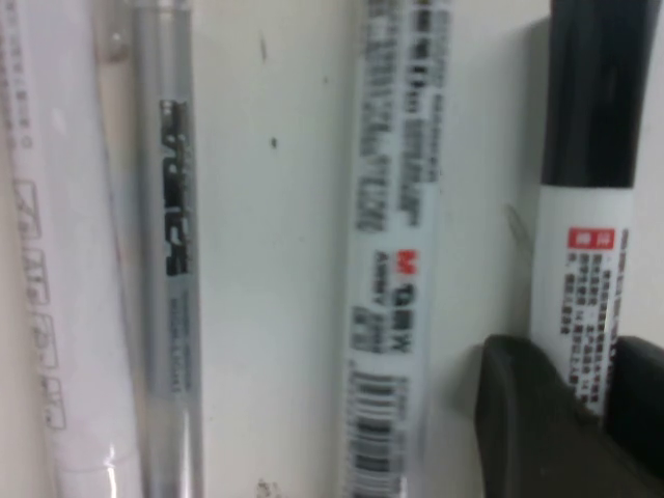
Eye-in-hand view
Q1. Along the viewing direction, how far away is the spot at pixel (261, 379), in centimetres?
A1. 11.2 centimetres

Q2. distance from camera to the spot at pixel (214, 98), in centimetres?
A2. 10.1 centimetres

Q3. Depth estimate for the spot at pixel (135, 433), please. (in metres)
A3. 0.110 metres

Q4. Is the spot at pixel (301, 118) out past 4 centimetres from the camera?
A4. yes

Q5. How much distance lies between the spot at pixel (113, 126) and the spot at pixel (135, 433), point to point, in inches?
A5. 2.1 inches

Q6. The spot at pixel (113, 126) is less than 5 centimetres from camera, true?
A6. no

